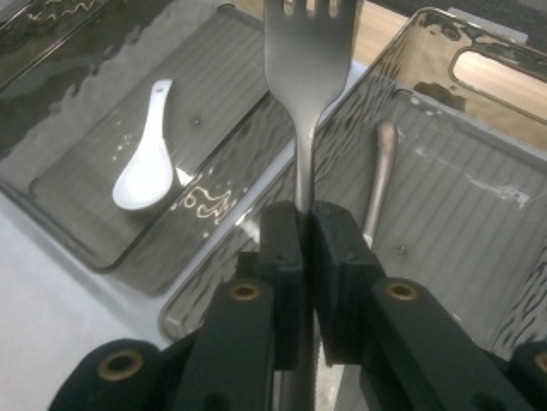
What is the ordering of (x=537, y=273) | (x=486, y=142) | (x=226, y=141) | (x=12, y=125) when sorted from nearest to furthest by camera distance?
(x=226, y=141), (x=537, y=273), (x=12, y=125), (x=486, y=142)

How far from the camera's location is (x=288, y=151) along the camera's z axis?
0.293 meters

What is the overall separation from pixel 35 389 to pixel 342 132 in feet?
0.853

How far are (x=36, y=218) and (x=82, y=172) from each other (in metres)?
0.095

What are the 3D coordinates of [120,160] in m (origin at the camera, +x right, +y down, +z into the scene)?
(-0.124, -0.037, 0.300)

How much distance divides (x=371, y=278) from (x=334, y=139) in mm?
181

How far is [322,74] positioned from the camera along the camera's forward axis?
90 millimetres

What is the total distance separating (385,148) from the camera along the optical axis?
0.284 m

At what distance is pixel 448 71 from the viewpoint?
277 millimetres

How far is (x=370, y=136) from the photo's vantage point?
0.295 m

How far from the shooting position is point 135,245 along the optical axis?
0.190 meters

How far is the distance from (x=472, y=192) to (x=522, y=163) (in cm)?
4.7

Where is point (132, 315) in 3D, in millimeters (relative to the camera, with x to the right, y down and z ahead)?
(-95, 75, 250)

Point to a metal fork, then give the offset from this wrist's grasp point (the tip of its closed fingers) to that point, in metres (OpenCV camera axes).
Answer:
(310,52), offset (0.001, -0.044, -0.022)

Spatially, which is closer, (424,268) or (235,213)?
(424,268)

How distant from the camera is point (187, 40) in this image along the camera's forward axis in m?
0.350

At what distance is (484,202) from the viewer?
269 mm

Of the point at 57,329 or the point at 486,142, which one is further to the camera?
the point at 486,142
